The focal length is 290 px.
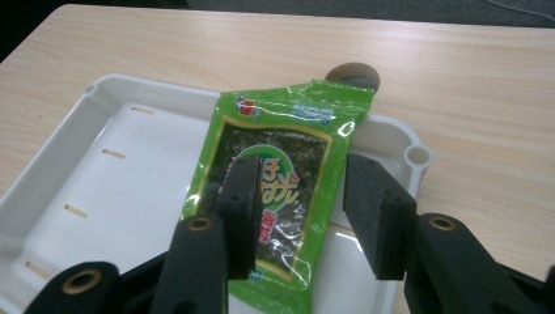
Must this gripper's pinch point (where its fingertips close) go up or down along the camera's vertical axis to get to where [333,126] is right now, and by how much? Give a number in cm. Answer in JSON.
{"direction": "up", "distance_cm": 2.7}

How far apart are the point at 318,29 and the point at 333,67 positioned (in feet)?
0.196

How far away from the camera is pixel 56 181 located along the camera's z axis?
0.917ft

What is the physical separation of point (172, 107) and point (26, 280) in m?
0.196

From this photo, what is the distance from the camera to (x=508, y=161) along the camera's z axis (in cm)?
19.5

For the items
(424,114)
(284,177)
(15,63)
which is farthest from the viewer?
(15,63)

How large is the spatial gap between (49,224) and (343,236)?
0.271 metres

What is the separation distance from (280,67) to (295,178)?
150mm

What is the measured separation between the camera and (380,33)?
11.02 inches

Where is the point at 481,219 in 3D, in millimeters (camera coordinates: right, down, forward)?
(132, 40, 182)

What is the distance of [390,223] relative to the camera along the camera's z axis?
71 millimetres

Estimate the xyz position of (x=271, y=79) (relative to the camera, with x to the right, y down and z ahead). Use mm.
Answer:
(-5, -79, 288)

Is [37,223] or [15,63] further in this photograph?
[15,63]

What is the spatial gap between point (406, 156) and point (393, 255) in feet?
0.374

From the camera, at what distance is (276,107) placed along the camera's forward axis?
19.9cm

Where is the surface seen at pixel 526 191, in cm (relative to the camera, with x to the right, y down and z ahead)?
(16.2, 2.3, 18.3)

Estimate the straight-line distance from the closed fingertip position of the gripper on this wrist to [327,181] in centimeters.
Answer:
7.2

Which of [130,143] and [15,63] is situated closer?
[130,143]

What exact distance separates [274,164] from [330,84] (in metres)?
0.068

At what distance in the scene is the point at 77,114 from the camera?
11.21 inches

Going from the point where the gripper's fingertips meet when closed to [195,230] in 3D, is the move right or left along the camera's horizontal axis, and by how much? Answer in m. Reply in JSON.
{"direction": "left", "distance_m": 0.028}

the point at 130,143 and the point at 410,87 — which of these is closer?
the point at 410,87

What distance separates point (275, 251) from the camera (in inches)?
7.04

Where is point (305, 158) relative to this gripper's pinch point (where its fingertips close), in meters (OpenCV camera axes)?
(0.010, -0.005, 0.075)

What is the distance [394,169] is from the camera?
0.679ft

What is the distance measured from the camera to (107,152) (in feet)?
0.959

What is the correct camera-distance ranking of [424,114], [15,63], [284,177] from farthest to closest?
[15,63] → [424,114] → [284,177]
